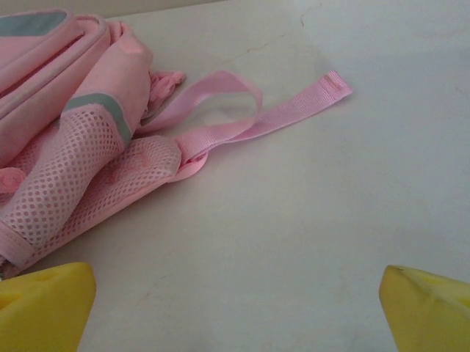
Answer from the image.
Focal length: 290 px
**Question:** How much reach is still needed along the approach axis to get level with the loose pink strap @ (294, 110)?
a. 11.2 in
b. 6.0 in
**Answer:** b

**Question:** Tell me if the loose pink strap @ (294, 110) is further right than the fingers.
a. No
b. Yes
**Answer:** b

